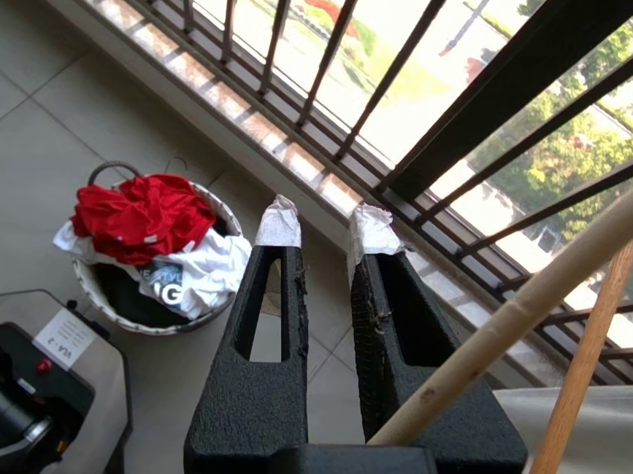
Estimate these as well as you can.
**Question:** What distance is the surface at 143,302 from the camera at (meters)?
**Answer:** 1.005 meters

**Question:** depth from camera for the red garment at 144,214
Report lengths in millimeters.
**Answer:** 941 millimeters

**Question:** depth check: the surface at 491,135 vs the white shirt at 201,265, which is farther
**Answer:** the white shirt at 201,265

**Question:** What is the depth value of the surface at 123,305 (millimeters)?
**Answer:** 999 millimeters

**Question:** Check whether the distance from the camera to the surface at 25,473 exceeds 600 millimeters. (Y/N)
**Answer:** Y

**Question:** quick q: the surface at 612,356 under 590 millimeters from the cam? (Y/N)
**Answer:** N

